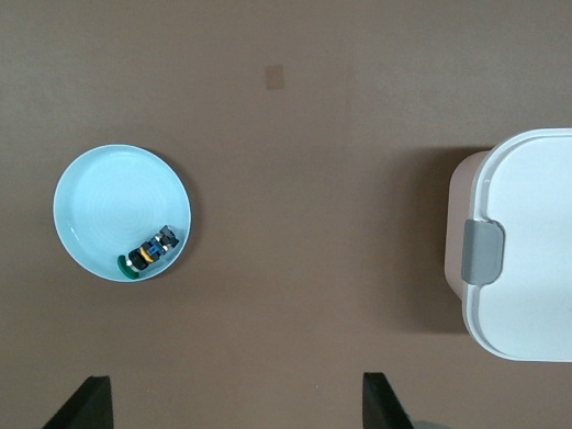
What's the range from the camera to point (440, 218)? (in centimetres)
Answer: around 57.6 cm
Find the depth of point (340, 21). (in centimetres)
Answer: around 53.7 cm
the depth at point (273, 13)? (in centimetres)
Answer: around 53.5 cm
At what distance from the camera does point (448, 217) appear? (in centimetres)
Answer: around 56.5 cm
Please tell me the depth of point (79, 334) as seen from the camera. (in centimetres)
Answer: around 60.0 cm
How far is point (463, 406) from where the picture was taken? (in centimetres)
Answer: around 61.9 cm
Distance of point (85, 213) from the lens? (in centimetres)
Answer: around 57.2 cm
